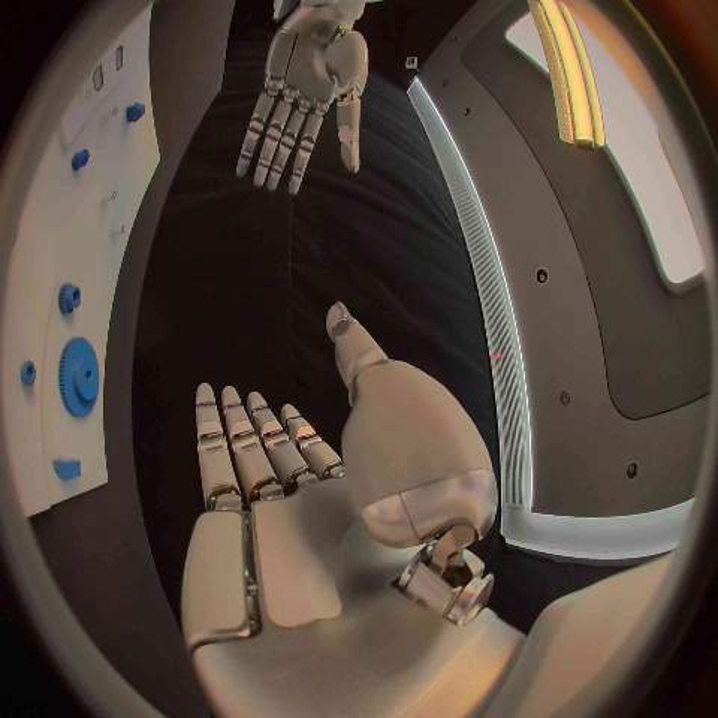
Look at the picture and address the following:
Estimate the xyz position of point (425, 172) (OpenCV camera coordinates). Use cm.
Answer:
(53.0, -108.9, 118.6)

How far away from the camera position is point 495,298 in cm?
108.8

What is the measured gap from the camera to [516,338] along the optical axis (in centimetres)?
101.6

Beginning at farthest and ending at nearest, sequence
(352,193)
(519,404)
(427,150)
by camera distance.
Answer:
1. (427,150)
2. (519,404)
3. (352,193)

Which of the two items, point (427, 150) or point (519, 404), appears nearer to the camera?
point (519, 404)

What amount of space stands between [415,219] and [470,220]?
2.050ft

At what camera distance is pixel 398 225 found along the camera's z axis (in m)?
0.891

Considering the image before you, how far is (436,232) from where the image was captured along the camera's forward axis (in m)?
1.033

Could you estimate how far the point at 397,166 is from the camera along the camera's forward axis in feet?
3.391

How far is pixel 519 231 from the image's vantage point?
950 millimetres

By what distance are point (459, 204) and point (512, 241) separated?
0.492 meters

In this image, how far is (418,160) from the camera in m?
1.189

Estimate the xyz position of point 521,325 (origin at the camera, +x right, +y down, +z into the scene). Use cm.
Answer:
(105.4, -16.7, 100.2)

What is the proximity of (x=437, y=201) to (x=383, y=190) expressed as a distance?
0.504m

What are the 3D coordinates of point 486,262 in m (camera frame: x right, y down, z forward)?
(0.906, -0.522, 1.135)

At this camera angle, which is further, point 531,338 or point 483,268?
point 483,268

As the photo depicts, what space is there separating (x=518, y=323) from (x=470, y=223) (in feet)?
2.226

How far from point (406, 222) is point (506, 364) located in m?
0.894

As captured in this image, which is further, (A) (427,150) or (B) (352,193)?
(A) (427,150)

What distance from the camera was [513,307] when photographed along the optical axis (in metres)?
1.040

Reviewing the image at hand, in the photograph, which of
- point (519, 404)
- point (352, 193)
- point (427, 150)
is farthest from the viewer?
point (427, 150)

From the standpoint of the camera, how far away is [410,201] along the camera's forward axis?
0.994 m

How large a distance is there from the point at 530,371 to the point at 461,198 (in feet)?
3.730
